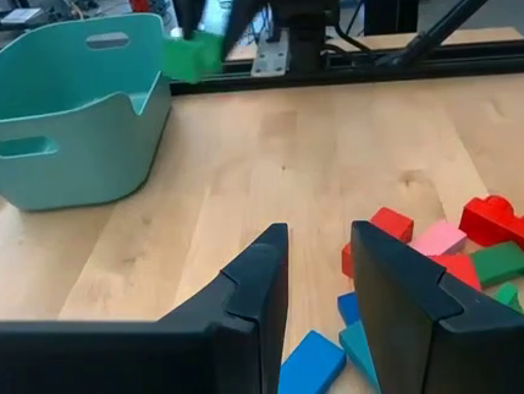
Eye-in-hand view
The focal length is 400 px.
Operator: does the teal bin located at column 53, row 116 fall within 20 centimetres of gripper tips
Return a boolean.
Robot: false
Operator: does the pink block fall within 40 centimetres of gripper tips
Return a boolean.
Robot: true
